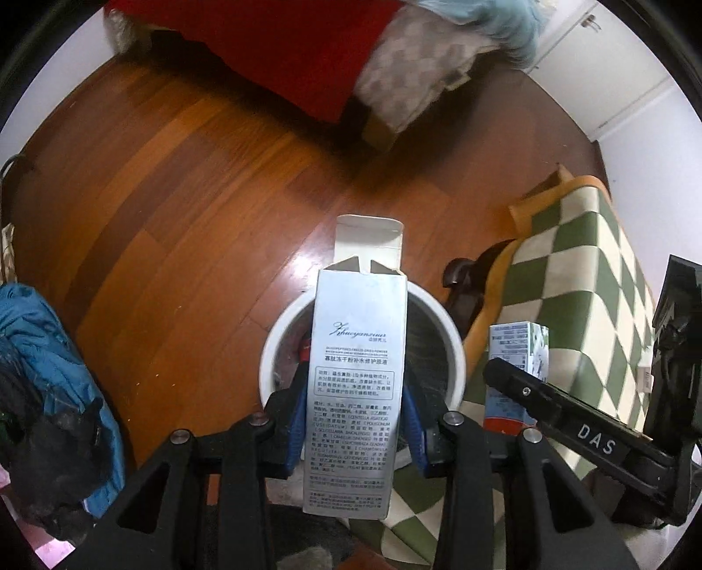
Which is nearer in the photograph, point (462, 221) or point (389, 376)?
point (389, 376)

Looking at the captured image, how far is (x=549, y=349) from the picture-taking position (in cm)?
22.3

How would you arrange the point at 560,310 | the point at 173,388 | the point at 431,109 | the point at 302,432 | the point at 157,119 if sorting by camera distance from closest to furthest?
the point at 302,432, the point at 560,310, the point at 173,388, the point at 157,119, the point at 431,109

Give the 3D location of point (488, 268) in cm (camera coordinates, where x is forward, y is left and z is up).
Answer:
(49.0, -26.7, 5.8)

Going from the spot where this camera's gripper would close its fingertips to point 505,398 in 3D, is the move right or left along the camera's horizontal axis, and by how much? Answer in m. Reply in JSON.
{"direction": "right", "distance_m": 0.100}

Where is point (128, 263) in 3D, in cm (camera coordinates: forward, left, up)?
(47.2, 53.9, 8.2)

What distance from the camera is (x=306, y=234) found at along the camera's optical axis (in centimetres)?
59.3

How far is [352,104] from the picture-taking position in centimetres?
53.1

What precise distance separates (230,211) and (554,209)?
666 millimetres

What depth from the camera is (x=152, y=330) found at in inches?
18.41

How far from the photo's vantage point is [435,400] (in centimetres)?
8.7

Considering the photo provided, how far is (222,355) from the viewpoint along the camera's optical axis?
50.3 cm

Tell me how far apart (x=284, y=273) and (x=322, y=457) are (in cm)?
50.8

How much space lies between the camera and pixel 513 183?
82.4 centimetres

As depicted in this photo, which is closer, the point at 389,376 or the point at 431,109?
the point at 389,376

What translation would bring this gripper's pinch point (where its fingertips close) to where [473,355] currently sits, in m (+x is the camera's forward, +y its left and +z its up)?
(0.220, -0.168, -0.048)

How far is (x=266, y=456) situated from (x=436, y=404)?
0.058m

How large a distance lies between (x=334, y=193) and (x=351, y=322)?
593mm

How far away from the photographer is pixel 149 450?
0.410 m

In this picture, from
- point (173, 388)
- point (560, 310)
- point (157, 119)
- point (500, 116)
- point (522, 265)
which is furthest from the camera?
point (500, 116)

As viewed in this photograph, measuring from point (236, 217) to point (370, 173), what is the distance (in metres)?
0.362

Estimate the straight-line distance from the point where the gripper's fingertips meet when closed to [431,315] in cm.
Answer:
22.6

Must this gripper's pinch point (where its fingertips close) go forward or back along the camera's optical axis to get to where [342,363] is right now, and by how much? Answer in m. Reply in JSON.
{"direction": "back", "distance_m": 0.034}

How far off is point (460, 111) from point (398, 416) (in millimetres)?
1164

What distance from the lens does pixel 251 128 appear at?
606 millimetres

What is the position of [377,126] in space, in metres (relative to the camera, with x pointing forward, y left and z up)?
(0.607, -0.062, 0.450)

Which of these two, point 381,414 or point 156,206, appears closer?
point 381,414
